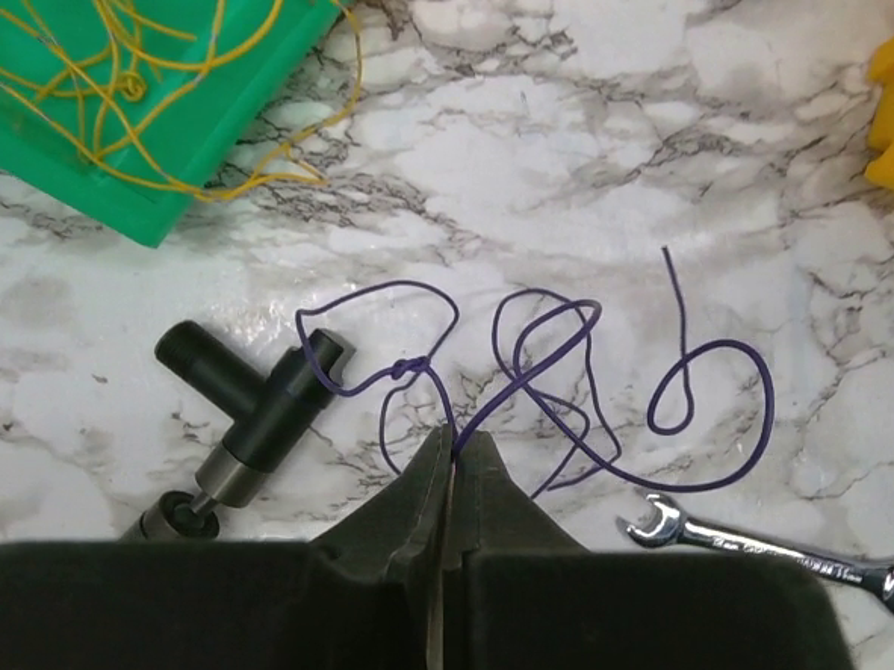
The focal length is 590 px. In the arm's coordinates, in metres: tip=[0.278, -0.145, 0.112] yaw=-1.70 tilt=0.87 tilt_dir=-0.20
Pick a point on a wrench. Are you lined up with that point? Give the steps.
Wrench: at (893, 578)
Spot straight below the gripper: (454, 412)
Offset right in the picture ≈ 0.194 m
Offset up in the picture ≈ -0.077 m
Picture right, in the arm's axes = (cos(yaw), sin(yaw)) = (cos(-1.70), sin(-1.70)) = (-0.129, -0.992)
Picture up, in the arm's axes = (-sin(yaw), cos(yaw)) = (0.992, -0.129)
Move = offset right × picture right + offset up × picture up = 0.194 × (-0.129, -0.992) + (-0.077) × (0.992, -0.129) = (-0.101, -0.183) m
New position = tip + move = (0.278, -0.145) + (-0.101, -0.183) = (0.177, -0.328) m
Distance to move = √((-0.101)² + (-0.183)²) = 0.209 m
Lined up (within 0.02 m)? 0.209 ≥ 0.02, so no
